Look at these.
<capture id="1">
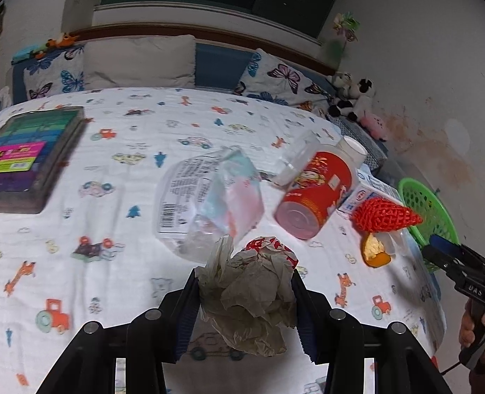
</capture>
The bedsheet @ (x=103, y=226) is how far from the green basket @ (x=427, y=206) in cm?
75.1
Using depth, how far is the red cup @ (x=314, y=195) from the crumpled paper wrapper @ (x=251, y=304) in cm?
16.5
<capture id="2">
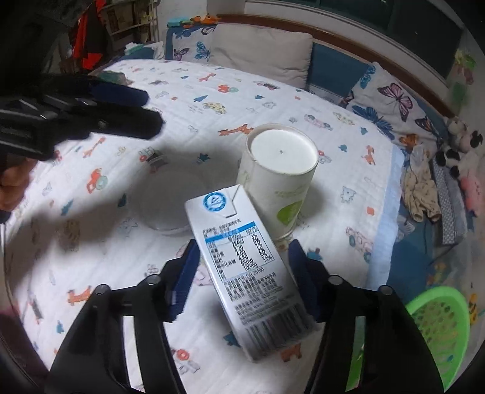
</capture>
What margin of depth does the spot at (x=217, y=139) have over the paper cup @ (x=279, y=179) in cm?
12.7
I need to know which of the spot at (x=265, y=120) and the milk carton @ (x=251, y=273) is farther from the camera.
spot at (x=265, y=120)
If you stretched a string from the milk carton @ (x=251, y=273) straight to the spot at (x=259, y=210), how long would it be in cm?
5.0
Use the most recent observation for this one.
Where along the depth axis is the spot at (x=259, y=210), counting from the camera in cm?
13.1
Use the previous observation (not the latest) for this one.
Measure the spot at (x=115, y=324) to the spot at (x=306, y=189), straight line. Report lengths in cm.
23.1
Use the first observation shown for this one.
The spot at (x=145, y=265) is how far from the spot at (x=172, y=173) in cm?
10.7
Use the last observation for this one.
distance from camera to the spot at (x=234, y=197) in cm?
11.7
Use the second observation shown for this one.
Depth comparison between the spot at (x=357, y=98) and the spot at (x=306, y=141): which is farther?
spot at (x=357, y=98)
